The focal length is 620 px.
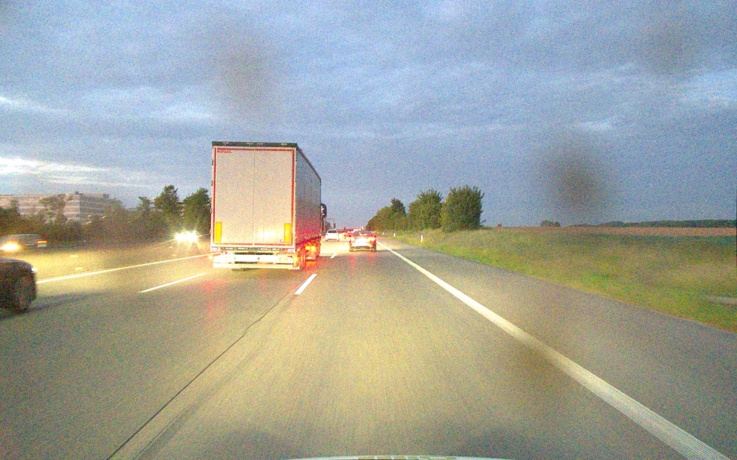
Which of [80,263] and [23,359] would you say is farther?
[80,263]

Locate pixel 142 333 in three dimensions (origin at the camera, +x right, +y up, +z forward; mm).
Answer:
(-3431, -1506, 9147)

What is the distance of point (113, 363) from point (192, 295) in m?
7.13

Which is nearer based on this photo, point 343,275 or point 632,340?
point 632,340

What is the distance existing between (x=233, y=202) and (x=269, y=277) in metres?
2.93

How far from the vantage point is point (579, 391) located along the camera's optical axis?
19.3ft

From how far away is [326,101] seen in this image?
1734cm

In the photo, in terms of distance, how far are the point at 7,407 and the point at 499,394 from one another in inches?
170

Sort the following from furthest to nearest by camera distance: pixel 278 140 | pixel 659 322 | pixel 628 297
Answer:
1. pixel 278 140
2. pixel 628 297
3. pixel 659 322

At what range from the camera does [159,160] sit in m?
16.7

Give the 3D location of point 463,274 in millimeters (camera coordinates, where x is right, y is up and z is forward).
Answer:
(2997, -1556, 20830)

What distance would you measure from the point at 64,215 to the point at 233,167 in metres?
63.1

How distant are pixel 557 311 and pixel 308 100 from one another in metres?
9.07

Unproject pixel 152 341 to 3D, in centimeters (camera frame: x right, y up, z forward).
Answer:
(-300, -148, 836)

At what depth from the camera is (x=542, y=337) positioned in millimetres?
8829

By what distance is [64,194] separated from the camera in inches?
2808

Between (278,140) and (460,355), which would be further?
(278,140)

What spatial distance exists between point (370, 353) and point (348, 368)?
87 cm

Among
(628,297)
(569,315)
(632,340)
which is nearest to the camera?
(632,340)

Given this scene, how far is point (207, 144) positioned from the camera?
17318 mm

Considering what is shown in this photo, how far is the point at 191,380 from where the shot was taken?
6.21 metres

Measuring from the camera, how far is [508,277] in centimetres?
1986

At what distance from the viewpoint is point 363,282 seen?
1793 centimetres
